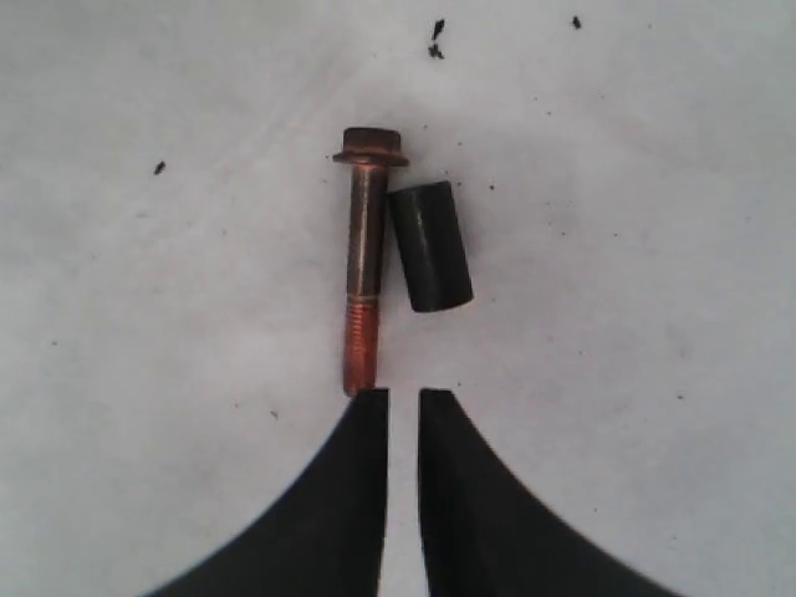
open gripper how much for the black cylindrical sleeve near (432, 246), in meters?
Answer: 0.017 m
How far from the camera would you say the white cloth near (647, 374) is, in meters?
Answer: 0.187 m
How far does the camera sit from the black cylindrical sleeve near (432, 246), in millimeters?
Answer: 159 mm
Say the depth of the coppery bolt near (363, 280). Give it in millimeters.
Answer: 164 mm
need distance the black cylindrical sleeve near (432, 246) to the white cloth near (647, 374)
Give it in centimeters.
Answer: 8.1 cm
